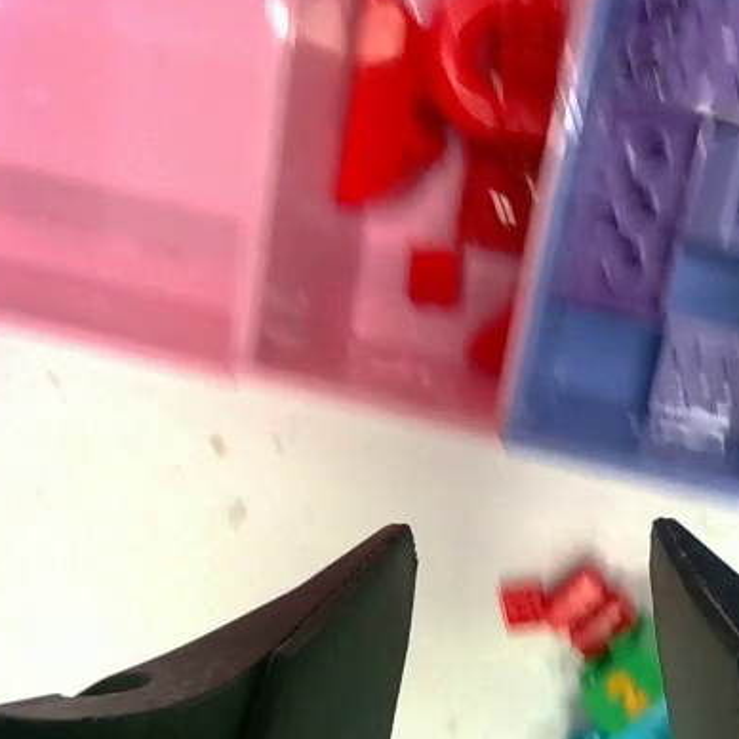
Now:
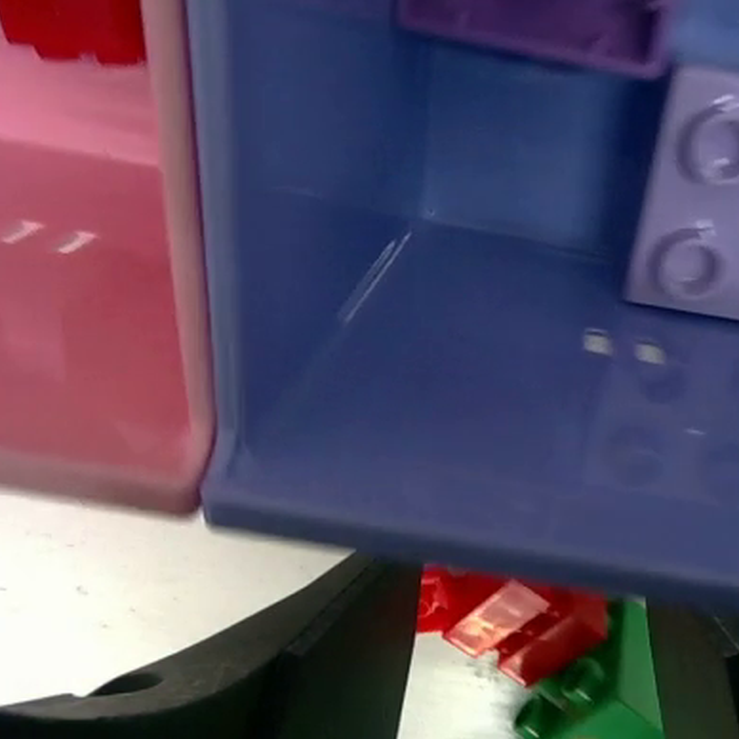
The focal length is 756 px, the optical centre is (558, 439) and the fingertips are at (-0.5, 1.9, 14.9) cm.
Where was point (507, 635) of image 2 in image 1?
[576, 621]
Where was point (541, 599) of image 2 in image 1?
[598, 595]
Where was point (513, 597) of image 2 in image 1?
[580, 594]
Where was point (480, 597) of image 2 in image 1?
[562, 593]
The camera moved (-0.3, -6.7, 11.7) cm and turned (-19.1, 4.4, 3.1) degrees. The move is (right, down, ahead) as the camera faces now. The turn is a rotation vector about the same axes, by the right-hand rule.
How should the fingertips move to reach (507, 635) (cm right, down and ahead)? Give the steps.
Same point in image 1: (576, 621)
Lens distortion: small
Corrected for the turn = (576, 621) rotated by (19.1, -4.4, -3.1) degrees = (520, 366)
Shift in y = 366 - 635 = -269 px
Pixels from centre = 366 - 439 = -73 px
Depth = (focal length * move down - pixels from centre * move ahead) / shift = (756 * (-6.7) - (-73) * 11.7) / (-269) = (-5065.2 - (-854.1)) / (-269) = -4211.1 / (-269) = 15.7 cm
Right of the camera = (x - centre x) * depth / focal length = (507 - 558) * 15.7 / 756 = -1.1 cm
Down from the camera = (y - centre y) * depth / focal length = (635 - 439) * 15.7 / 756 = 4.1 cm
Offset = (right, down, depth) - fingertips = (-1.1, 4.1, 15.7) - (-0.5, 1.9, 14.9) = (-0.6, 2.2, 0.8) cm
Is that point where the fingertips would close? no
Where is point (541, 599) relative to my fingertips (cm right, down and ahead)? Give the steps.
Same point in image 1: (598, 595)
Lens distortion: small
Corrected for the turn = (598, 595) rotated by (19.1, -4.4, -3.1) degrees = (541, 339)
Shift in y = 339 - 599 = -260 px
Pixels from centre = 339 - 439 = -100 px
Depth = (focal length * move down - pixels from centre * move ahead) / shift = (756 * (-6.7) - (-100) * 11.7) / (-260) = (-5065.2 - (-1170)) / (-260) = -3895.2 / (-260) = 15.0 cm
Right of the camera = (x - centre x) * depth / focal length = (541 - 558) * 15.0 / 756 = -0.3 cm
Down from the camera = (y - centre y) * depth / focal length = (599 - 439) * 15.0 / 756 = 3.2 cm
Offset = (right, down, depth) - fingertips = (-0.3, 3.2, 15.0) - (-0.5, 1.9, 14.9) = (0.2, 1.3, 0.1) cm
Is that point where the fingertips would close? yes
